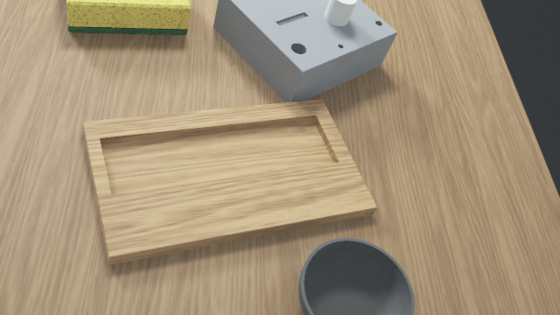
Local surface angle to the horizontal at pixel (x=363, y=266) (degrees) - 50 degrees
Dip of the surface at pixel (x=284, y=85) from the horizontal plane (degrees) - 90 degrees
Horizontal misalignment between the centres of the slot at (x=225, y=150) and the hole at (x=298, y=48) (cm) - 11.3 cm
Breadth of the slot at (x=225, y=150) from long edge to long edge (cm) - 5.2 cm
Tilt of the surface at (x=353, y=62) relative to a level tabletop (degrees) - 90 degrees
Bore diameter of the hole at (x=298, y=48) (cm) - 1.4 cm
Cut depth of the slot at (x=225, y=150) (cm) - 0.7 cm
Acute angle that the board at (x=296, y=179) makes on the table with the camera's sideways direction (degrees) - 20 degrees
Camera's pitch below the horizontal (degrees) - 49 degrees
